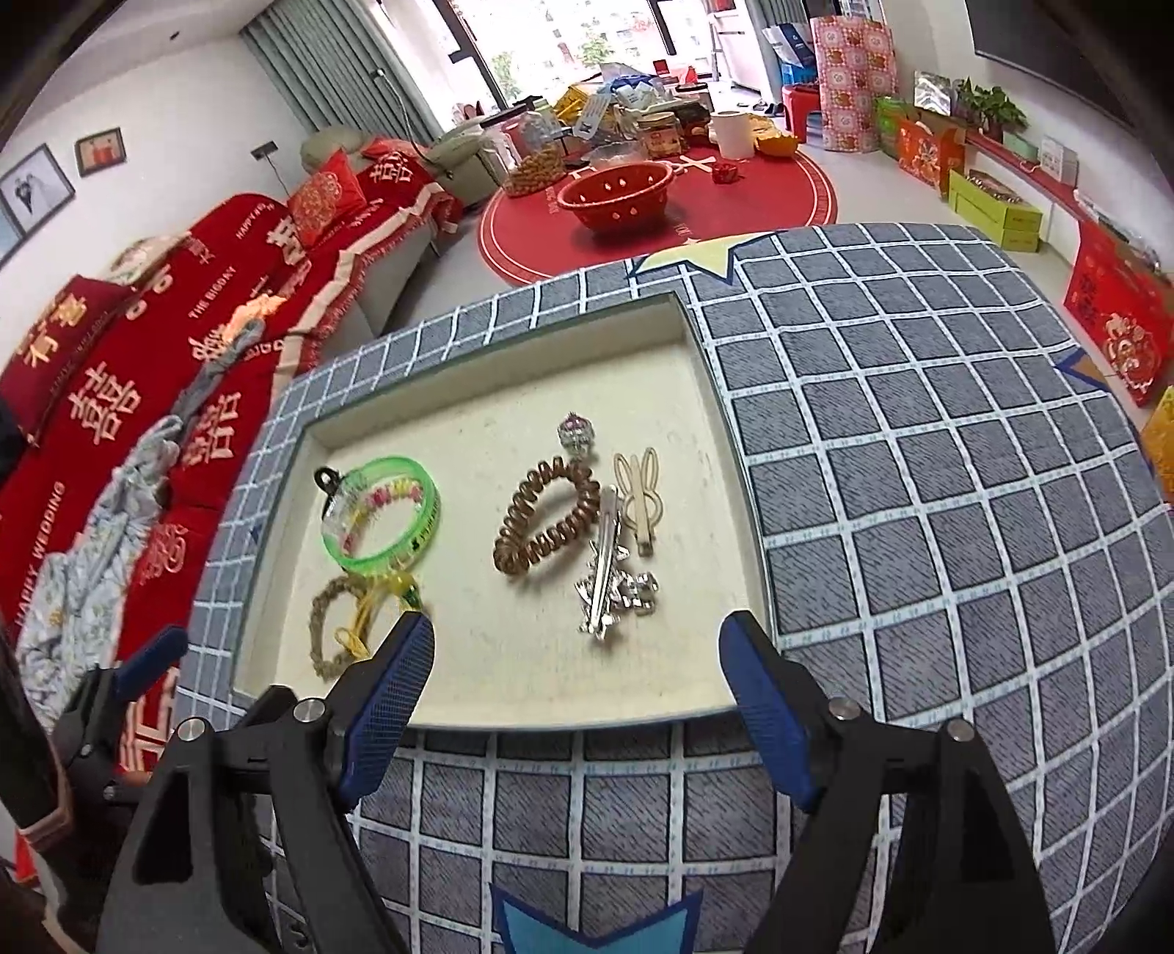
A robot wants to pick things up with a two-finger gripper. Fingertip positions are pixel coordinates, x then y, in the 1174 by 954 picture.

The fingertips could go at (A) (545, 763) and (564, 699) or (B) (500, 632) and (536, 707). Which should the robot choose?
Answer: A

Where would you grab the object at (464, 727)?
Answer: [[575, 699], [576, 762]]

